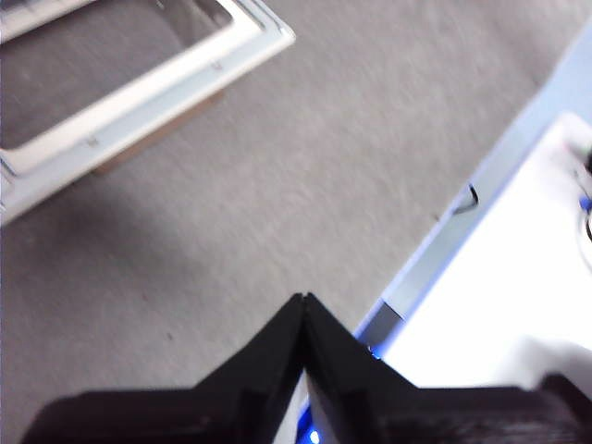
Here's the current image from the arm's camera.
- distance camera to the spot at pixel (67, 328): 0.312 meters
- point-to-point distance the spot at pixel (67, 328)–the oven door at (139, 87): 0.196 meters
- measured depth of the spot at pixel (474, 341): 0.390 meters
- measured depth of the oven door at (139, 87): 0.344 meters
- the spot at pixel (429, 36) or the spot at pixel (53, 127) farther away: the spot at pixel (429, 36)
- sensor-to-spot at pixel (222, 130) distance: 0.397 meters
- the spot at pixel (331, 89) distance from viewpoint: 0.443 meters
